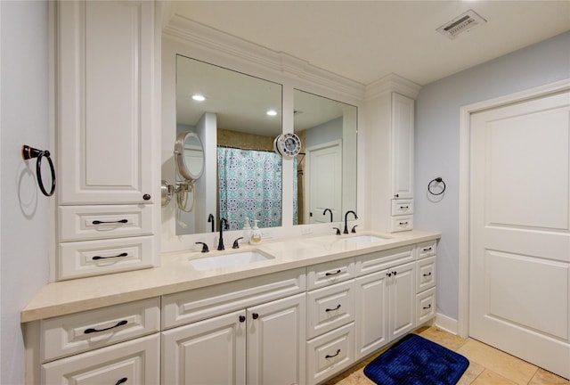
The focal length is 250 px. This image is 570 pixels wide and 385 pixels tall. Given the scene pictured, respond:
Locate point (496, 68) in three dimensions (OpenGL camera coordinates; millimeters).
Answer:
(1816, 1067, -2109)

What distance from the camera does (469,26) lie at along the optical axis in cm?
171

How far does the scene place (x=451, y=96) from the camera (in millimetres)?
2393

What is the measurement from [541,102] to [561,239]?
1.04 metres

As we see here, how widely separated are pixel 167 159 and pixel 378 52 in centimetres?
185

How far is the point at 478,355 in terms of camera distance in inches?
80.6

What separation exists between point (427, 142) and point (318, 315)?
2094mm

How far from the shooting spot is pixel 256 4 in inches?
59.2

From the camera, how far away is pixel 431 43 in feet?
6.23

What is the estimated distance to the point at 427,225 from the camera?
2.58m

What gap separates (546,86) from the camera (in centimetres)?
184

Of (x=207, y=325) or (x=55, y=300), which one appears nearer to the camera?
(x=55, y=300)

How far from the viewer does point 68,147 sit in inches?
44.6

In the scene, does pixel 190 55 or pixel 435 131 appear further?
pixel 435 131

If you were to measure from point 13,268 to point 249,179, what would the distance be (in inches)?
56.9

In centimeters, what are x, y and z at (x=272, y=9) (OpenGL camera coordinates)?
(-8, 115, -155)

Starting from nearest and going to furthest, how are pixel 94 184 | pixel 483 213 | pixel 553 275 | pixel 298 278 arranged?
pixel 94 184 < pixel 298 278 < pixel 553 275 < pixel 483 213

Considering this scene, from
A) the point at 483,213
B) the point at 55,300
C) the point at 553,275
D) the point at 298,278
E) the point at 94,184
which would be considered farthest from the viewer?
the point at 483,213

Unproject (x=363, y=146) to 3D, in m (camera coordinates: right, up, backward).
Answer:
(0.88, 0.51, -2.75)

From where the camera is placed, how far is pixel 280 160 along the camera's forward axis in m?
2.20

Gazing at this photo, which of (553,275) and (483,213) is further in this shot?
(483,213)

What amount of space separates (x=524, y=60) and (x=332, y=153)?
1.67 meters

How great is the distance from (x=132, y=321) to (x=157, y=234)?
427mm
